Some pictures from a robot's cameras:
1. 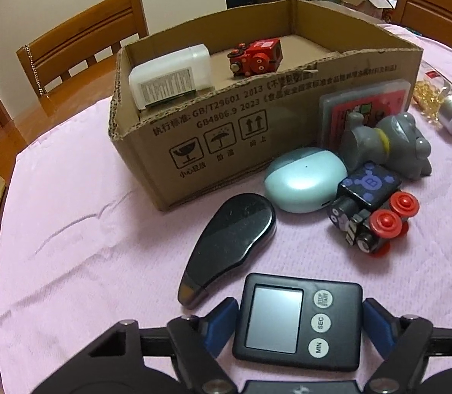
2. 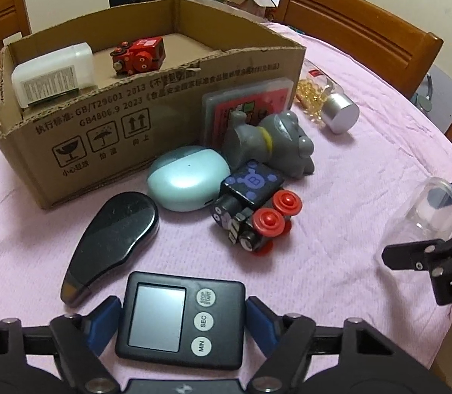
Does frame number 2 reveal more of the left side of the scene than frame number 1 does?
no
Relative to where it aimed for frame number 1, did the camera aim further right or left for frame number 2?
right
